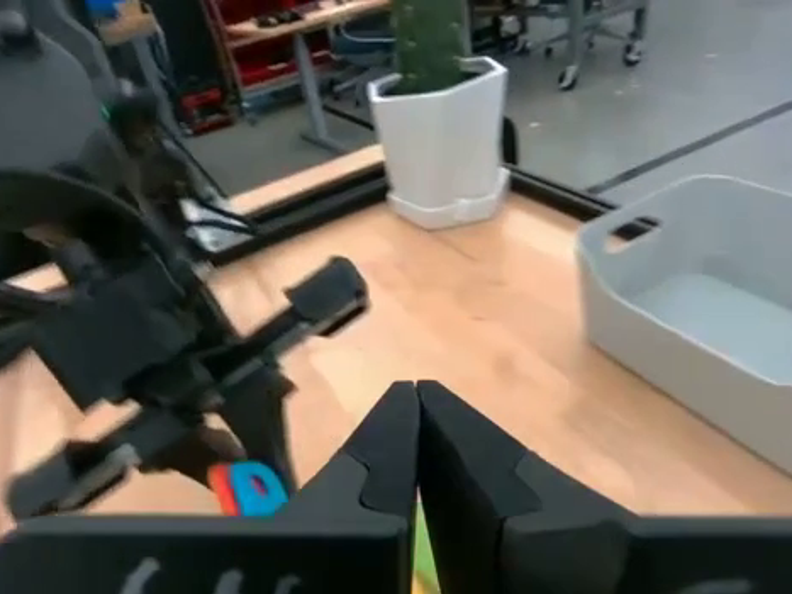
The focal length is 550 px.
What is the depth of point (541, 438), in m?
0.332
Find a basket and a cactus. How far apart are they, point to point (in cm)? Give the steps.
Basket: pixel (741, 302), depth ~ 38.7 cm
Cactus: pixel (433, 61), depth ~ 50.1 cm
Offset across the image ~ 30.1 cm
Depth offset = 50.1 - 38.7 = 11.4 cm
Total distance = sqrt(offset across the image**2 + depth offset**2) = sqrt(30.1**2 + 11.4**2) = 32.2 cm
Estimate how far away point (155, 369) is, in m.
0.225
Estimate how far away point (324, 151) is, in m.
3.285
